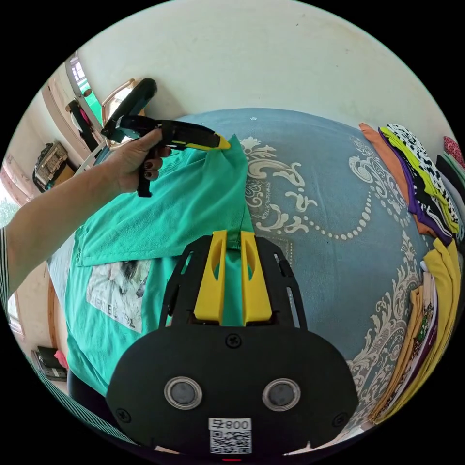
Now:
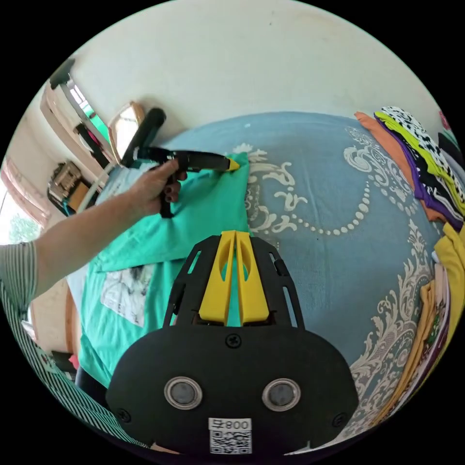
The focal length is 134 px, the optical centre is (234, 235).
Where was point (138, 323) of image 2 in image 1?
[134, 328]
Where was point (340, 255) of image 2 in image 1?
[346, 258]
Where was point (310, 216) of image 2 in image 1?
[320, 220]
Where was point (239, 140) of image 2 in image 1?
[245, 132]
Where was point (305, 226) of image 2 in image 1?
[316, 229]
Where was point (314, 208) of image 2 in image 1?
[324, 212]
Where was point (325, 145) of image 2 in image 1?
[331, 151]
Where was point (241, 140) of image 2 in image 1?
[247, 133]
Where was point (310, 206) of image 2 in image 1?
[320, 210]
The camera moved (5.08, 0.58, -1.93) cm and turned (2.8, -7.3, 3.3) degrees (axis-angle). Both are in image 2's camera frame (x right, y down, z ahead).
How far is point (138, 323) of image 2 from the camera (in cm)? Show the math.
Same point in image 1: (134, 328)
Lens distortion: too large to triangulate
Depth ≈ 20.9 cm
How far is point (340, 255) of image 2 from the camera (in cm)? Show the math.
Same point in image 1: (346, 258)
Lens distortion: too large to triangulate
Depth ≈ 18.2 cm
